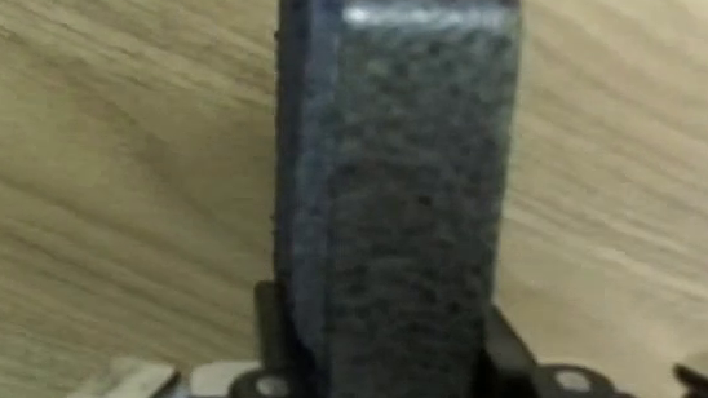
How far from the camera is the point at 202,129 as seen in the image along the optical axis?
0.26 m

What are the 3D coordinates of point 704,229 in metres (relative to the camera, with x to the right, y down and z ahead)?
(0.098, 0.009, 0.286)

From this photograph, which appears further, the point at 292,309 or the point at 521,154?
the point at 521,154

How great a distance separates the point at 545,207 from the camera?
0.28 metres

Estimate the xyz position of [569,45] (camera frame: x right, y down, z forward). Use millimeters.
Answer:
(54, -39, 259)

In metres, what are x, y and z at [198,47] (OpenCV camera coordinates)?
(-0.041, -0.040, 0.250)

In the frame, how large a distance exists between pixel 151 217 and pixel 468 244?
0.504ft

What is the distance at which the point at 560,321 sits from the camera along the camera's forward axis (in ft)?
0.97

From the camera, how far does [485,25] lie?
12.7 cm

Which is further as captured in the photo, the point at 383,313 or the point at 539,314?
the point at 539,314

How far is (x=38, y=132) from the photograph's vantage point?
256 mm

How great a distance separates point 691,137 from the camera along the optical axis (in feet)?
0.90

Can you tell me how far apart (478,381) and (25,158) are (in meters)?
0.17

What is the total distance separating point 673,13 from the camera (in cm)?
25.7

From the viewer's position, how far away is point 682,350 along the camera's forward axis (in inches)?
11.97

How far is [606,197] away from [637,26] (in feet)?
0.16

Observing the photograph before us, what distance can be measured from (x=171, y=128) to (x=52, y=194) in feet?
0.13

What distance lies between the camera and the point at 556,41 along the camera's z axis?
10.15 inches

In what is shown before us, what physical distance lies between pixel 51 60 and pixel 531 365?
164 mm

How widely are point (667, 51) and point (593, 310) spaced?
0.263ft

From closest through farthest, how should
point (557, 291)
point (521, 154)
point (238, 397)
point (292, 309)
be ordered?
point (238, 397) < point (292, 309) < point (521, 154) < point (557, 291)

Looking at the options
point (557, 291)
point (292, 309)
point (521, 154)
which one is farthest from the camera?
point (557, 291)

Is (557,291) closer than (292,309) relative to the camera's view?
No
